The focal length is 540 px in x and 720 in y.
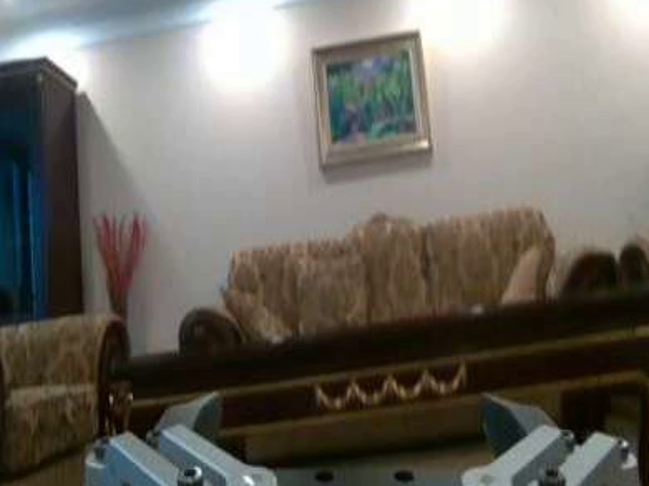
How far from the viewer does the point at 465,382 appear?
1.596m

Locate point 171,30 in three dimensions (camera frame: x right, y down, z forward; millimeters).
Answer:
(-1136, -1192, 3997)

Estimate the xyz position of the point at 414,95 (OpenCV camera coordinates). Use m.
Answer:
(0.630, -0.780, 3.767)

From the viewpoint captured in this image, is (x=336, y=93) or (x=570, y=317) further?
(x=336, y=93)

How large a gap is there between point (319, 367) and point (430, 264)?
6.161ft

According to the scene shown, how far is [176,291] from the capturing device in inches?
149.88

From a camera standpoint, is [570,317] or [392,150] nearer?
[570,317]

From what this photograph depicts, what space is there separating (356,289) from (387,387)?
5.475ft

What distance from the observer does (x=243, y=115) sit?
388.1 centimetres

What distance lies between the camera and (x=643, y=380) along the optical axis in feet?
5.054

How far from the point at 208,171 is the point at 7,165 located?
1.351 metres

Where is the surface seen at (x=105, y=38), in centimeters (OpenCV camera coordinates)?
(-165.4, -116.0, 404.6)

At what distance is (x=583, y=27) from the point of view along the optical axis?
12.151ft

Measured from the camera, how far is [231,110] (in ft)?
12.771

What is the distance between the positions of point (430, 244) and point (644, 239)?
49.88 inches

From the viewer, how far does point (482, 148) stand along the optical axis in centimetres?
370.2

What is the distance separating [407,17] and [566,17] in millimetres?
1100

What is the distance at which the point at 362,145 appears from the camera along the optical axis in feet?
12.411

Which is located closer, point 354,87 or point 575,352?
point 575,352

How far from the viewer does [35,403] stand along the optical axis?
71.41 inches

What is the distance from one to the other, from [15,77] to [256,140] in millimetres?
1619
